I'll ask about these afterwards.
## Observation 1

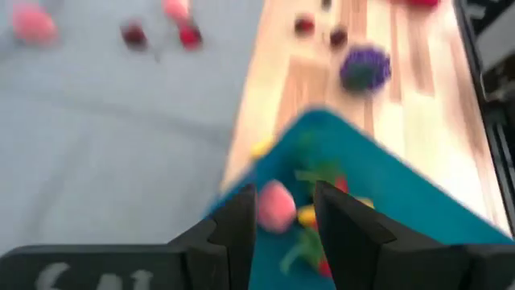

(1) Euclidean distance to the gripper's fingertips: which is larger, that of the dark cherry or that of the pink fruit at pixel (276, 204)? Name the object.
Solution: the dark cherry
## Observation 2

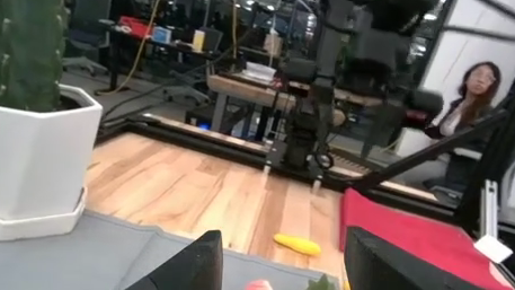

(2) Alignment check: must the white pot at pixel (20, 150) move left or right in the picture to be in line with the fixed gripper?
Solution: right
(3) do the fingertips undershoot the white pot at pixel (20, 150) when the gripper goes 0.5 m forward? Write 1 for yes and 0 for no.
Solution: 0
